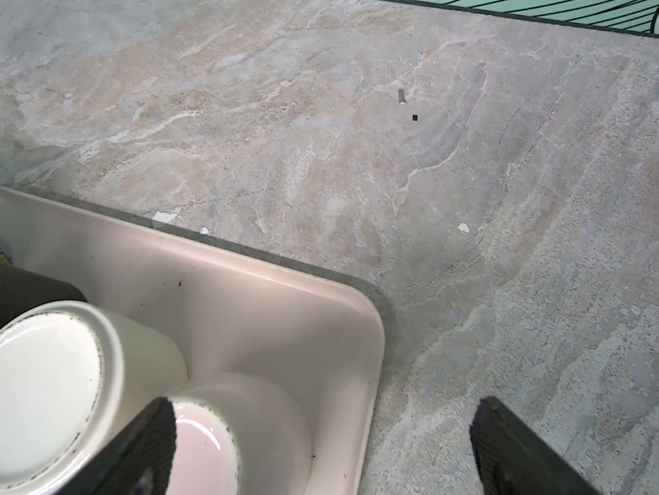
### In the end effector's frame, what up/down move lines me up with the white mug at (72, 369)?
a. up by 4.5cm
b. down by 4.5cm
b. down by 4.5cm

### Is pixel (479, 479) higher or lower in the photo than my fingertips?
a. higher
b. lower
b. lower

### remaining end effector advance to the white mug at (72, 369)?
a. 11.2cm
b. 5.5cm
b. 5.5cm

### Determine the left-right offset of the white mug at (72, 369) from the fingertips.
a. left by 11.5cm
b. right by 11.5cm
a. left by 11.5cm

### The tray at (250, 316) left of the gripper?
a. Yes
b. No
a. Yes

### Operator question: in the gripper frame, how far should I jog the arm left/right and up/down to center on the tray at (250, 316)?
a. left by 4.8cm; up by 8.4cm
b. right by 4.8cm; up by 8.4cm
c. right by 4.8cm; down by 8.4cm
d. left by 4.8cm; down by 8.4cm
d. left by 4.8cm; down by 8.4cm

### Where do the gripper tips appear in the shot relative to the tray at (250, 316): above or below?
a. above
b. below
b. below

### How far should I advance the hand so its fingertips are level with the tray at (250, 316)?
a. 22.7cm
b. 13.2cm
b. 13.2cm

